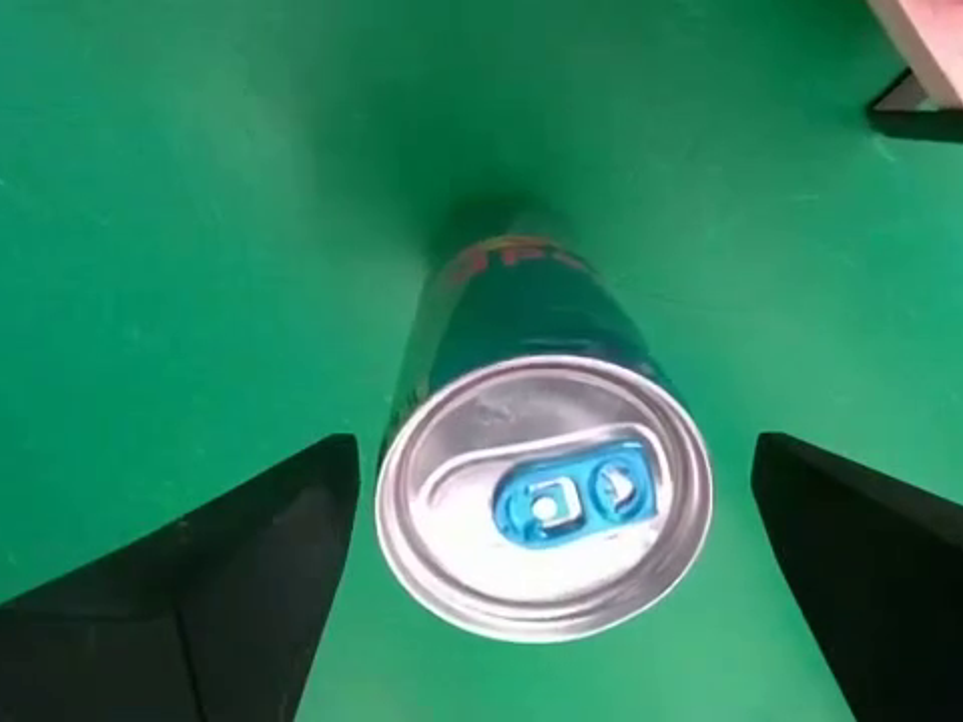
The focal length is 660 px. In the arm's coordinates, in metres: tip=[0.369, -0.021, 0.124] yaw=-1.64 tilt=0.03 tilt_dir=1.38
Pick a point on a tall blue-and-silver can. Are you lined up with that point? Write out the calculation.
Tall blue-and-silver can: pixel (544, 502)
Spot straight below the gripper: (572, 465)
Gap right in the image ≈ -0.004 m
Gap up in the image ≈ 0.000 m
Image right, in the arm's axes = (cos(yaw), sin(yaw)) = (cos(-1.64), sin(-1.64)) = (-0.069, -0.998)
Image up, in the arm's axes = (-sin(yaw), cos(yaw)) = (0.998, -0.069)
Move = gap right · image right + gap up · image up = -0.004 · (-0.069, -0.998) + 0.000 · (0.998, -0.069) = (0.000, 0.004) m
Goal = tip + move = (0.369, -0.021) + (0.000, 0.004) = (0.369, -0.017) m
Length of the move = √(0.000² + 0.004²) = 0.004 m
Lined up (within 0.02 m)? 0.004 < 0.02, so yes
